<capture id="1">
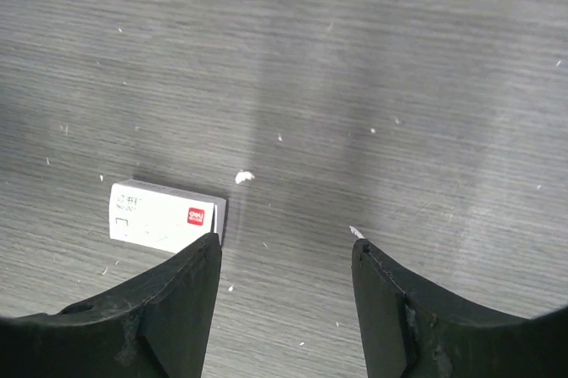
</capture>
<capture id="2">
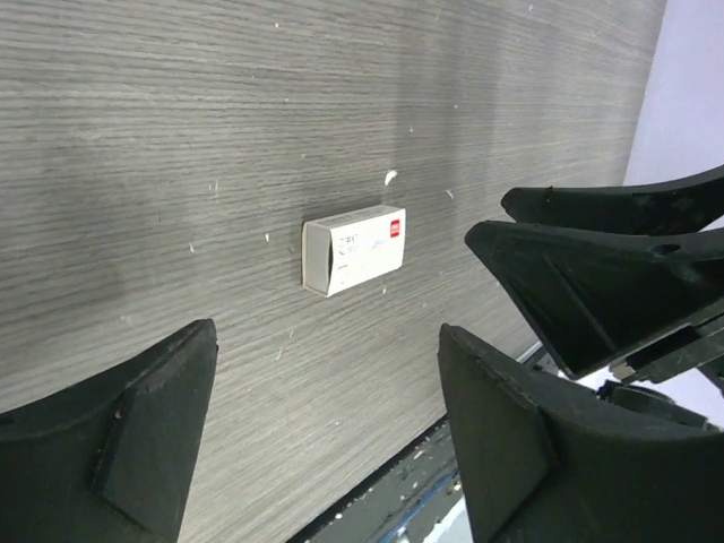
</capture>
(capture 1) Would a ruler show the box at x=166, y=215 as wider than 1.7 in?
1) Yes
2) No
2
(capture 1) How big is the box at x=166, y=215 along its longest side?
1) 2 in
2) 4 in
1
